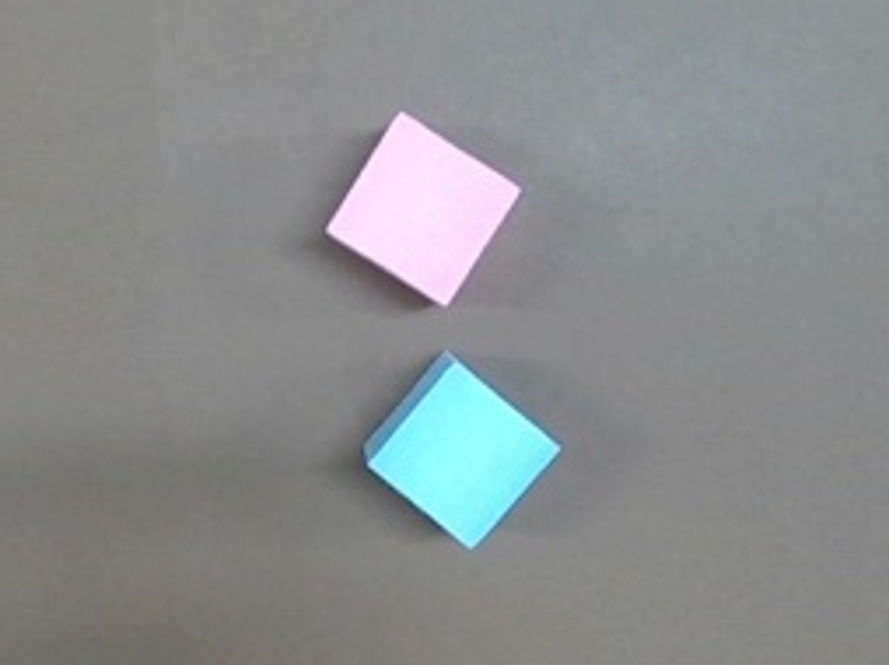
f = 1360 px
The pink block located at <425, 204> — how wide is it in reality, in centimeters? Something like 6.0 centimeters.
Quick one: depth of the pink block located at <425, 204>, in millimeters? About 579 millimeters from the camera.
